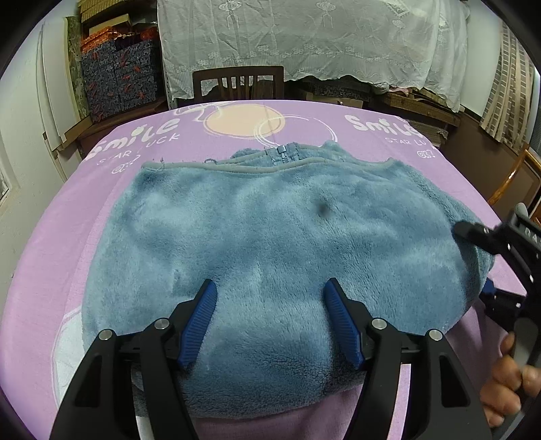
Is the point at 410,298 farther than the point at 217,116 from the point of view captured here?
No

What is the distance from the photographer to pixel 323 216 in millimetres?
140

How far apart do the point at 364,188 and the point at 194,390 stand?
0.587ft

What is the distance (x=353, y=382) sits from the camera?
77 mm

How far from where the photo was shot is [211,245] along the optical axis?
127 mm

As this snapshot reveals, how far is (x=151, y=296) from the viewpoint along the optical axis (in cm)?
10.3

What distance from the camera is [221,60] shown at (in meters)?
0.669

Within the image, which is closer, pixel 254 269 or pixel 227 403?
pixel 227 403

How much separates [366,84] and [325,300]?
1222mm

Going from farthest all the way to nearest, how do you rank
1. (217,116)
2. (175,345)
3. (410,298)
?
(217,116)
(410,298)
(175,345)

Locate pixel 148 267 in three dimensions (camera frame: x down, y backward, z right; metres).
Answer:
(0.024, -0.115, -0.079)

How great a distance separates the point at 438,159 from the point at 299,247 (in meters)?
0.462

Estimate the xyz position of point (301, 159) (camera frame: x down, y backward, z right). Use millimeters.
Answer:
(-65, -183, 28)

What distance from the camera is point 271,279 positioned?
0.373 feet

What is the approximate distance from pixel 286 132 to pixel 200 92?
0.497 m

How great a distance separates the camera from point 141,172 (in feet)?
0.521

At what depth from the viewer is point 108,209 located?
201mm

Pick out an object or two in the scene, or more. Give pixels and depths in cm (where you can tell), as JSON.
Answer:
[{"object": "blue fleece garment", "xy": [271, 237], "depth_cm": 13.0}, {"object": "purple blanket", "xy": [68, 244]}]
